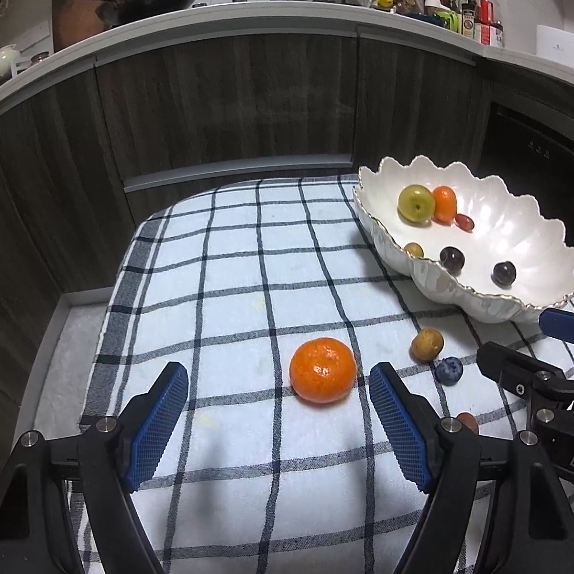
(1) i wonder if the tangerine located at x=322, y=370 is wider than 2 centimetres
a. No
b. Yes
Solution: b. Yes
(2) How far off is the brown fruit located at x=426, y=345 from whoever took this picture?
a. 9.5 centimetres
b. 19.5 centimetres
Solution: b. 19.5 centimetres
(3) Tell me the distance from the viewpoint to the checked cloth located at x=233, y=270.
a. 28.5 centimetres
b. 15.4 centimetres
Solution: a. 28.5 centimetres
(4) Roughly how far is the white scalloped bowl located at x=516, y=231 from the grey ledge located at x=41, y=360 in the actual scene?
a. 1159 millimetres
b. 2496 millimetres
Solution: a. 1159 millimetres
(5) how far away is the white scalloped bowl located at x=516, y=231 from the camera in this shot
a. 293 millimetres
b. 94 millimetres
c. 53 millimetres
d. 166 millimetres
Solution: a. 293 millimetres
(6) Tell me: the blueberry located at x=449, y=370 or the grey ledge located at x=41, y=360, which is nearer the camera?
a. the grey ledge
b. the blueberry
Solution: b. the blueberry
